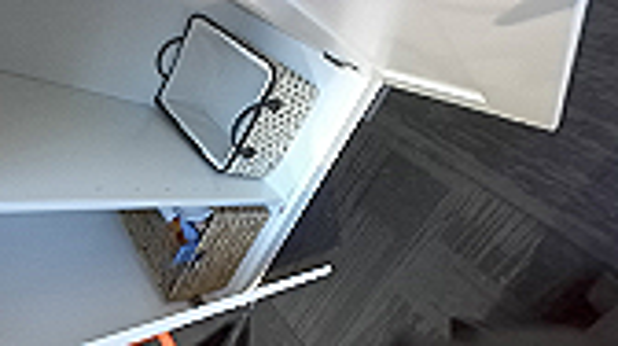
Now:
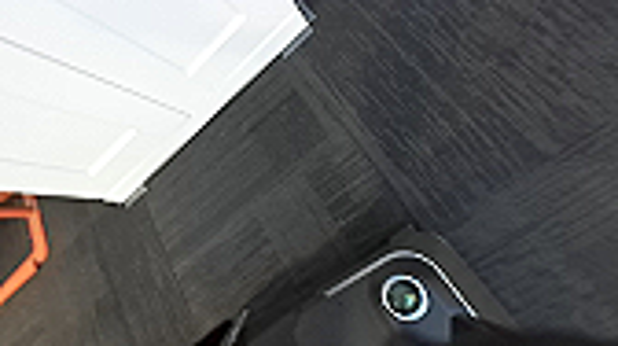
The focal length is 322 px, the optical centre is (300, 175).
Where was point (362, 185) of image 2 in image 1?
[512, 234]
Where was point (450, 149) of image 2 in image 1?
[613, 169]
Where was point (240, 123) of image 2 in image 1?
[345, 199]
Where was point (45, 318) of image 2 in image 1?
out of view
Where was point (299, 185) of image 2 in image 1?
[435, 249]
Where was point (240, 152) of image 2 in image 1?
[355, 228]
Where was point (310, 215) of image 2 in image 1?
[461, 279]
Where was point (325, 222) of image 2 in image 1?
[482, 284]
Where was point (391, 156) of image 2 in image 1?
[537, 194]
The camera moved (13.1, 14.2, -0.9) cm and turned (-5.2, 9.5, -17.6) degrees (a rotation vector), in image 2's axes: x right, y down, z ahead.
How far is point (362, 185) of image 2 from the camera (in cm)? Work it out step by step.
Same point in image 1: (512, 234)
Lens distortion: small
Without the rotation = (512, 234) rotated by (5.2, -9.5, 17.6) degrees = (420, 248)
Parallax in y = 248 − 185 = 63 px
Pixels from centre = 248 − 175 = 73 px
Depth = (focal length × move down − pixels from centre × move ahead) ÷ parallax = (322 × 14.2 − 73 × (-0.9)) ÷ 63 = (4572.4 − (-65.7)) ÷ 63 = 4638.1 ÷ 63 = 73.6 cm
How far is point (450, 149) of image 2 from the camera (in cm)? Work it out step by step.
Same point in image 1: (613, 169)
Lens distortion: small
Without the rotation = (613, 169) rotated by (5.2, -9.5, 17.6) degrees = (515, 218)
Parallax in y = 218 − 149 = 69 px
Pixels from centre = 218 − 175 = 43 px
Depth = (focal length × move down − pixels from centre × move ahead) ÷ parallax = (322 × 14.2 − 43 × (-0.9)) ÷ 69 = (4572.4 − (-38.7)) ÷ 69 = 4611.1 ÷ 69 = 66.8 cm
